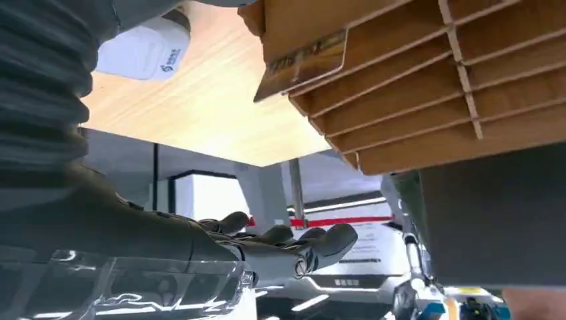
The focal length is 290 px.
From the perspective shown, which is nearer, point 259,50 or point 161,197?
point 259,50

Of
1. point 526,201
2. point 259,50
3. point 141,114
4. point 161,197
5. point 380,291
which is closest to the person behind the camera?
point 526,201

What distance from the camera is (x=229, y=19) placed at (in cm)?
25.1

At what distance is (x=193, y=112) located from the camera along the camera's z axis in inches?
16.39

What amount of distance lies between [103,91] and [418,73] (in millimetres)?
342

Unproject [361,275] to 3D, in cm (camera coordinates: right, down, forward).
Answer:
(187.9, 275.4, 698.4)

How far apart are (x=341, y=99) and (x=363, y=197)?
711.1 centimetres

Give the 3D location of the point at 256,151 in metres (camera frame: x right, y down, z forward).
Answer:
(-0.059, -0.023, 0.626)

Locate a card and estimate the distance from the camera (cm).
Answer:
[303, 63], 15.7 cm

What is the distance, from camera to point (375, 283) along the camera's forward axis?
22.154 feet

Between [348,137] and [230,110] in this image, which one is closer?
[348,137]

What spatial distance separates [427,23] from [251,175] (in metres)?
1.469

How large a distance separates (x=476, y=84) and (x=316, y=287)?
7722 mm

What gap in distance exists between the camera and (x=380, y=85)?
7.30 inches

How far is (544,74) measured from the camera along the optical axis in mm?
174

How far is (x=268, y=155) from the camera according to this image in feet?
2.154

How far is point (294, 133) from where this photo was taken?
1.772 ft

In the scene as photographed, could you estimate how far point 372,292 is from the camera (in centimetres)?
646.2
